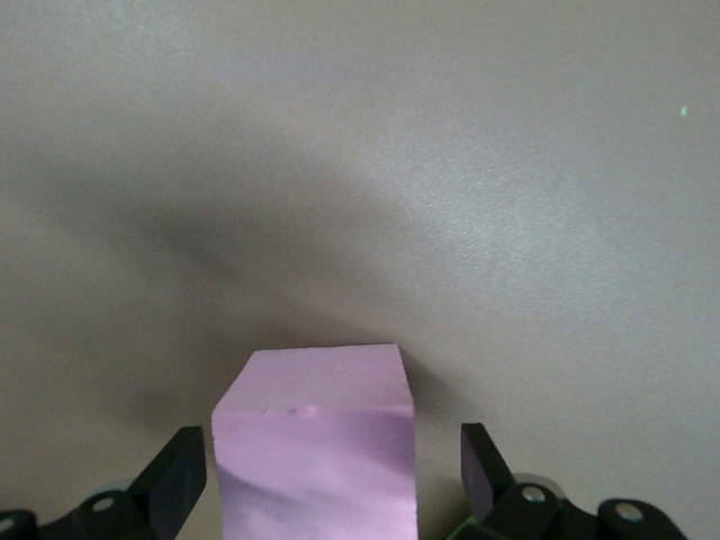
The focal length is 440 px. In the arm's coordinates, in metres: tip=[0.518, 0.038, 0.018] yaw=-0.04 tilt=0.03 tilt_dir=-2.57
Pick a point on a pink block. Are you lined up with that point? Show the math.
Pink block: at (314, 450)
Where the gripper would land: (334, 430)
Offset right in the image ≈ -0.003 m
Offset up in the image ≈ 0.013 m, ignoring height (the point only appears below the landing spot because of the viewpoint)
Image right, in the arm's axes = (cos(yaw), sin(yaw)) = (cos(-0.04), sin(-0.04)) = (0.999, -0.040)
Image up, in the arm's axes = (-sin(yaw), cos(yaw)) = (0.040, 0.999)
Move = offset right × image right + offset up × image up = -0.003 × (0.999, -0.040) + 0.013 × (0.040, 0.999) = (-0.002, 0.013) m
New position = tip + move = (0.518, 0.038) + (-0.002, 0.013) = (0.516, 0.051) m
Length of the move = √((-0.002)² + 0.013²) = 0.013 m
Lined up (within 0.02 m)? 0.013 < 0.02, so yes
